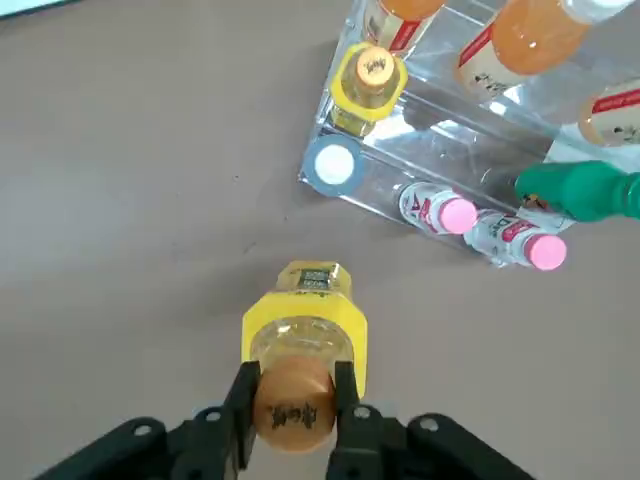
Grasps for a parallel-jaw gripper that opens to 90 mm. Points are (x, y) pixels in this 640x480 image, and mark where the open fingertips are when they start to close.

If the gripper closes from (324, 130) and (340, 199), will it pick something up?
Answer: No

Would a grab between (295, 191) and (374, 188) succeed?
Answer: No

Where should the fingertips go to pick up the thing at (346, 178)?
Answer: [[296, 170], [372, 163]]

